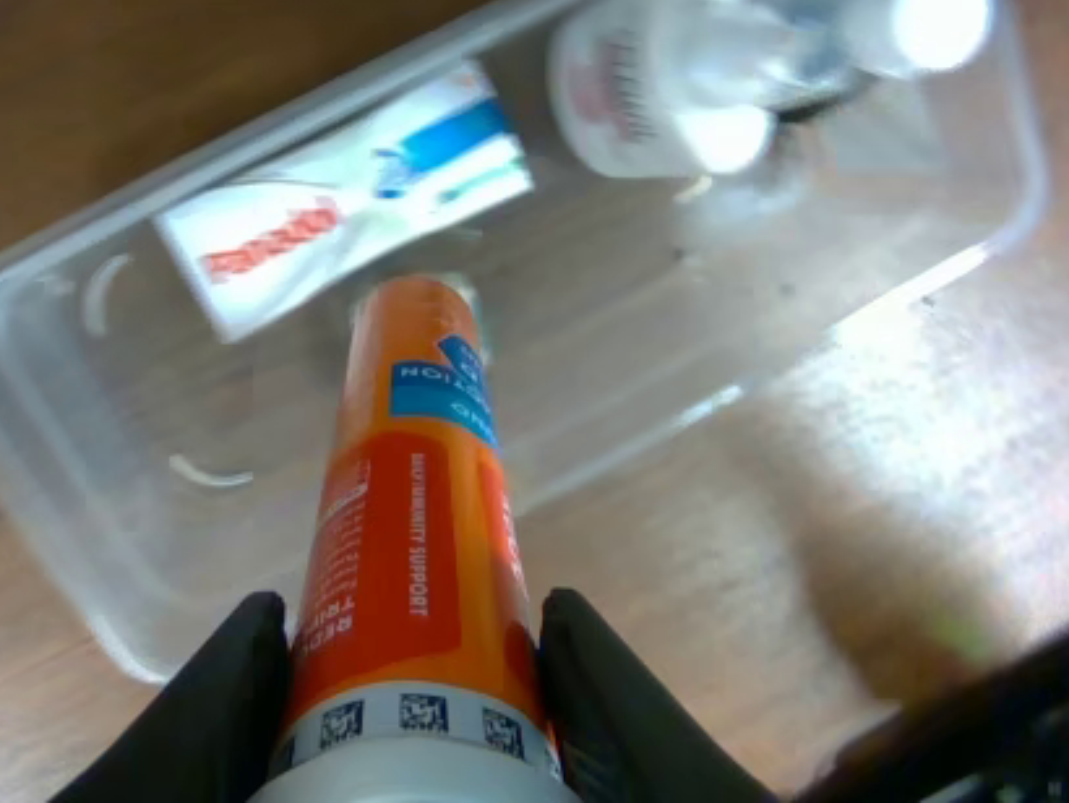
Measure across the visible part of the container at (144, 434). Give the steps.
Real span ≈ 19.5 cm
Edge pixels: (407, 44), (617, 464)
Span in pixels = √((617 − 407)² + (464 − 44)²) = 470 px
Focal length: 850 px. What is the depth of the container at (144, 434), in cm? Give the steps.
Distance from the camera = focal length × real span ÷ span in pixels = 850 × 19.5 ÷ 470 = 35.3 cm
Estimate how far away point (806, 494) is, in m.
0.390
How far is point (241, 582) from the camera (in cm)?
35.0
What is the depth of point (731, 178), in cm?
35.1
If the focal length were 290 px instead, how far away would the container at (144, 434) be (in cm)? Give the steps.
Distance from the camera = focal length × real span ÷ span in pixels = 290 × 19.5 ÷ 470 = 12.0 cm
